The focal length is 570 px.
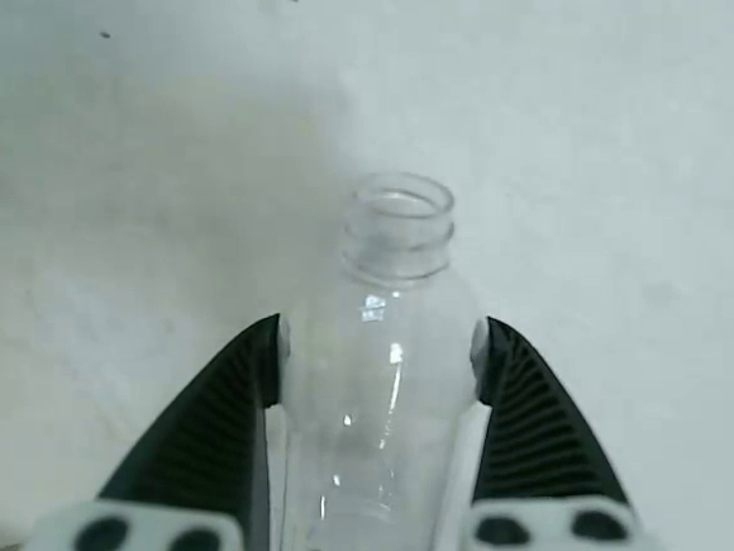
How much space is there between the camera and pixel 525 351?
12.0 cm

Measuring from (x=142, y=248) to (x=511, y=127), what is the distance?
0.322 feet

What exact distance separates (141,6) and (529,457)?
0.12m

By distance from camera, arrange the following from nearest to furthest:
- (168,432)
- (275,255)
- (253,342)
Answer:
1. (168,432)
2. (253,342)
3. (275,255)

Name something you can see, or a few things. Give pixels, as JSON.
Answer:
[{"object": "uncapped bottle", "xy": [381, 392]}]

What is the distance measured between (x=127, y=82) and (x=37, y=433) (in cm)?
11.7

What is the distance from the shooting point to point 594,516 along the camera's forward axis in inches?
2.99

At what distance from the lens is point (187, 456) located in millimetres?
91

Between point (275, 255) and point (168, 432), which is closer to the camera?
point (168, 432)

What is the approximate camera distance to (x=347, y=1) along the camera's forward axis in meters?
0.12

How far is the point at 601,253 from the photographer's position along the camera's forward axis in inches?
5.59

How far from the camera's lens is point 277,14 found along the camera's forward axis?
0.12 metres

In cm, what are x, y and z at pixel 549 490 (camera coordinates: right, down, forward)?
(2.8, 3.3, 8.6)

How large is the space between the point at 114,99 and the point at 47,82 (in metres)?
0.02

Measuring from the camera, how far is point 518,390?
109 mm

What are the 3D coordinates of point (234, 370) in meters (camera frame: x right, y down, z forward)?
(-0.026, 0.019, 0.113)

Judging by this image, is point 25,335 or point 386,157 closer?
point 386,157

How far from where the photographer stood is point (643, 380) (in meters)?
0.16
